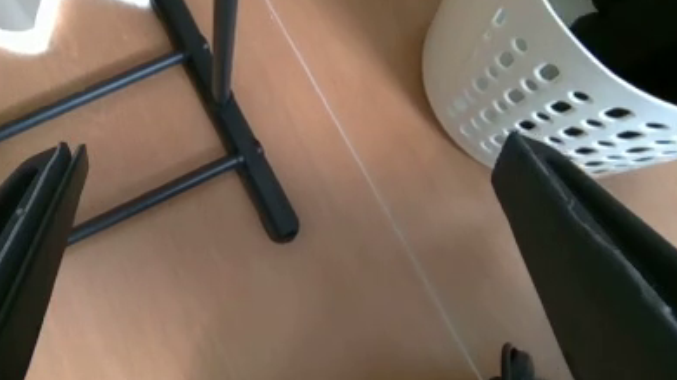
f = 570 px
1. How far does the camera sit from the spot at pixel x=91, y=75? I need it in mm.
744
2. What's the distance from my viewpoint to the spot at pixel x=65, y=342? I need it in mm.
661
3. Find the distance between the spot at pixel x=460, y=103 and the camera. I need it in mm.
734
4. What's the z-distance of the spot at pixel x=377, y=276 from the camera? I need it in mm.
765
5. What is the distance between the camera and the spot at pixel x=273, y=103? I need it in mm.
789
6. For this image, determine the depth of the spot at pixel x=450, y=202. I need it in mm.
810
